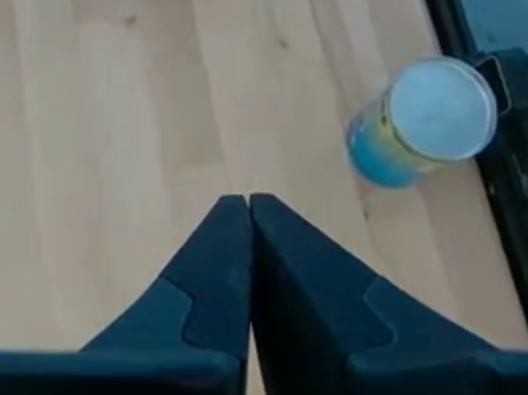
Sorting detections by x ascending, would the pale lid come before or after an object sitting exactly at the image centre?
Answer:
after
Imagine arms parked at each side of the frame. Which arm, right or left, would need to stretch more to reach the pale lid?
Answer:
left
